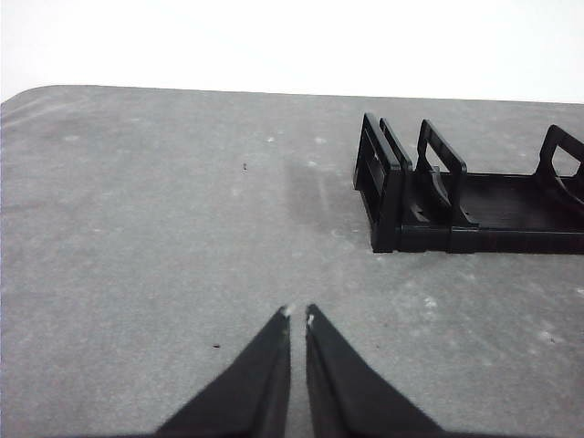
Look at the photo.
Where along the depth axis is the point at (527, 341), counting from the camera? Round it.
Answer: approximately 11in
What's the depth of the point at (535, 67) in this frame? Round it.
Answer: approximately 28in
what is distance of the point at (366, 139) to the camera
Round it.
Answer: approximately 16in
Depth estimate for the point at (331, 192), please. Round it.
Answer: approximately 17in
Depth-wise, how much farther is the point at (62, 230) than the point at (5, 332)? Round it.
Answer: approximately 4in
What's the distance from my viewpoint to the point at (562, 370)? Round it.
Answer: approximately 10in
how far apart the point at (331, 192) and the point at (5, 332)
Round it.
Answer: approximately 11in
